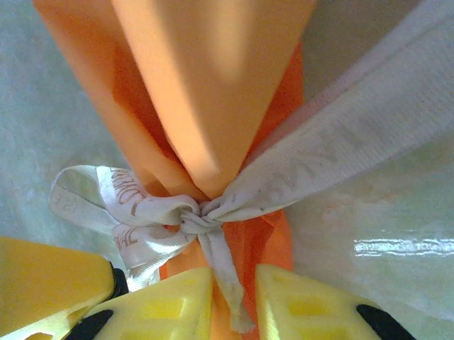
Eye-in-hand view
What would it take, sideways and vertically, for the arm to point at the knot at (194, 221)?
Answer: Move 13 millimeters to the left and 18 millimeters up to align with the knot at (194, 221).
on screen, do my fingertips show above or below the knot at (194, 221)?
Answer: The fingertips appear below the knot at (194, 221) in the 2D image.
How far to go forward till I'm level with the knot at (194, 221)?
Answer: Around 7 millimeters to go.
